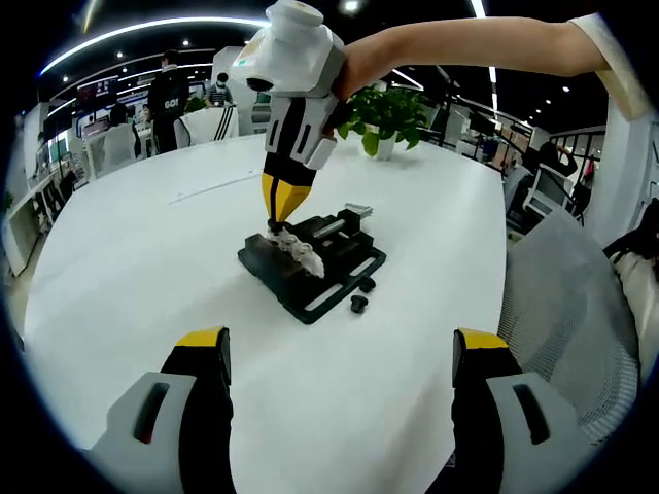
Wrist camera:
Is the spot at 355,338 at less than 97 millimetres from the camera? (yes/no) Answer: No
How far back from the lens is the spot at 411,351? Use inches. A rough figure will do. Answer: Approx. 7 inches
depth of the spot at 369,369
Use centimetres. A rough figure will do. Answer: Approx. 17 centimetres
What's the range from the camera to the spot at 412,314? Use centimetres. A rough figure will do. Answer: Approx. 22 centimetres
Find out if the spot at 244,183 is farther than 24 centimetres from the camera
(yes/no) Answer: Yes
